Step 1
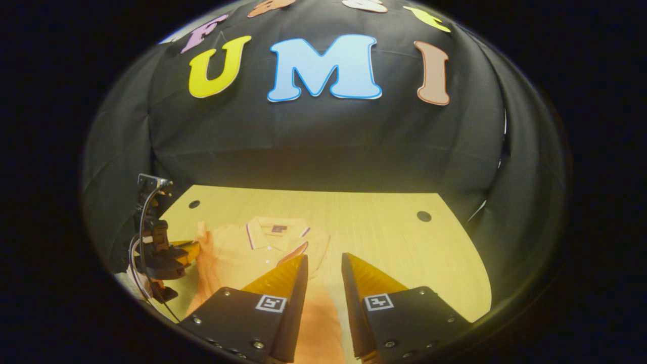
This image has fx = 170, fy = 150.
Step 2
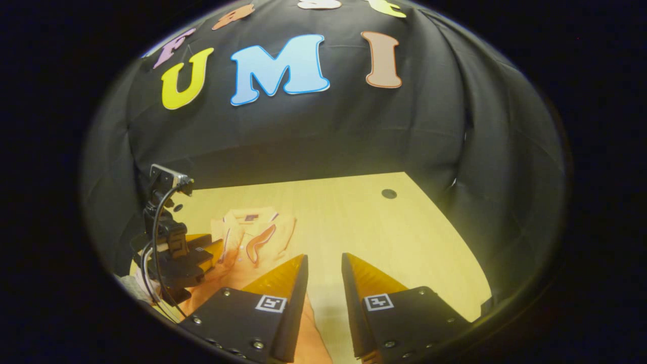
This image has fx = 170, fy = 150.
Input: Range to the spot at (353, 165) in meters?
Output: Roughly 0.625 meters
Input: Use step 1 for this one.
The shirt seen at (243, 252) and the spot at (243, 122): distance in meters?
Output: Roughly 0.479 meters
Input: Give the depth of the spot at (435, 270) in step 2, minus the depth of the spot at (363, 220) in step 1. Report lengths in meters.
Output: -0.209 meters
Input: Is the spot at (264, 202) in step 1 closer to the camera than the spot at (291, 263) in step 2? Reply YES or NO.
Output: NO
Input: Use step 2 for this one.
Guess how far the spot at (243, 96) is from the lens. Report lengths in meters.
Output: Roughly 0.447 meters
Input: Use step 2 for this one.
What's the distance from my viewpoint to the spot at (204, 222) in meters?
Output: Roughly 0.420 meters
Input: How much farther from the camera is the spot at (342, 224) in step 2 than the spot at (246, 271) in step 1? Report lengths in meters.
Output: 0.138 meters
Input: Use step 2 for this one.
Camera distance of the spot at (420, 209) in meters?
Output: Roughly 0.442 meters
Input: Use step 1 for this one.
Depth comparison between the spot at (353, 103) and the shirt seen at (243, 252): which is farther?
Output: The spot at (353, 103)
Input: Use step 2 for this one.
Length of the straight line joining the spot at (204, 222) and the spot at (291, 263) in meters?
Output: Roughly 0.475 meters
